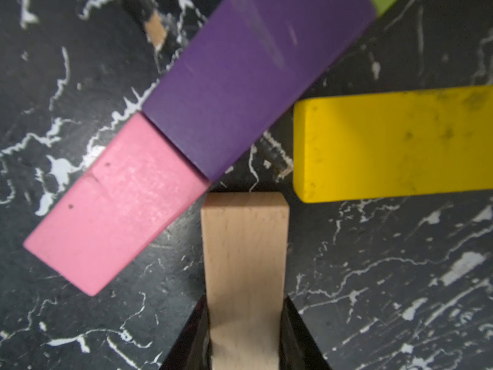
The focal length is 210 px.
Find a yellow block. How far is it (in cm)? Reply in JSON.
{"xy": [423, 141], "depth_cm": 6.1}
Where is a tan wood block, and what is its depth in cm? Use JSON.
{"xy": [244, 249], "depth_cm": 6.9}
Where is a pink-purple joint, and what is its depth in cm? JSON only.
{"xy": [203, 179], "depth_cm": 6.3}
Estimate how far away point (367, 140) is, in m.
0.061
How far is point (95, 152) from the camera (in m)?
0.073
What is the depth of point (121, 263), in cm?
7.1
